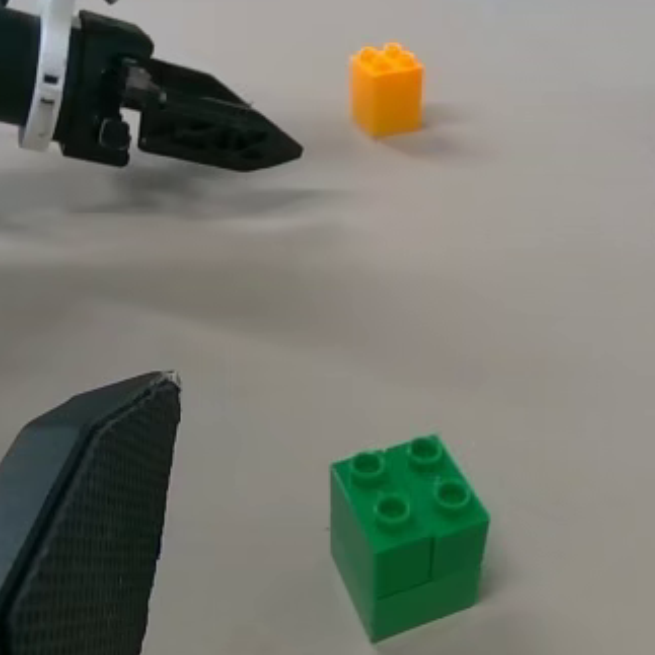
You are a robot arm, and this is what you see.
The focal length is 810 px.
Width-wise, the orange-yellow cube at <384, 76> comes in at 0.039 metres.
The picture puts the orange-yellow cube at <384, 76> at a depth of 0.436 metres.
